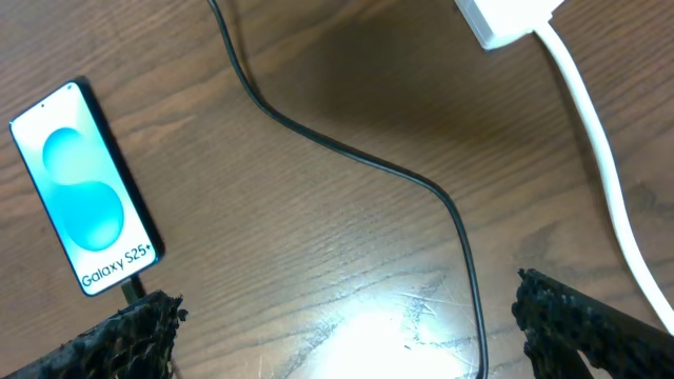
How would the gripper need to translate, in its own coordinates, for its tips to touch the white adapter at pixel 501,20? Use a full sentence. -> Seen from the gripper's frame, the fingertips reach the white adapter at pixel 501,20 by moving 3.9 inches to the right, 3.1 inches up and 6.0 inches forward.
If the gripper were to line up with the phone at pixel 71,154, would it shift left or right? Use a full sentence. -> In this image, the phone at pixel 71,154 sits on the gripper's left.
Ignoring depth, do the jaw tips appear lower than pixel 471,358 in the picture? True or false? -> False.
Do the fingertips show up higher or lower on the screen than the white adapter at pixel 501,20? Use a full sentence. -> In the photo, the fingertips appear lower than the white adapter at pixel 501,20.
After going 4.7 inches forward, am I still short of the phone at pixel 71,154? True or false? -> True
